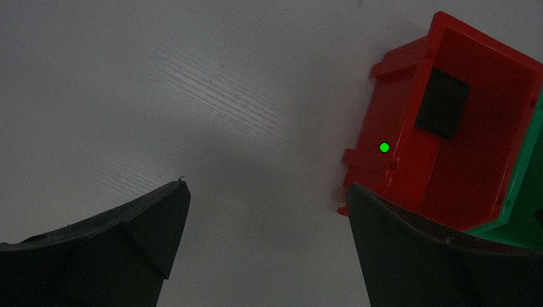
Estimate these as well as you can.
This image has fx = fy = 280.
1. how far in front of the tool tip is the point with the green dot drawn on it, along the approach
0.070 meters
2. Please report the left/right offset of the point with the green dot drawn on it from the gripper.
Right: 0.094 meters
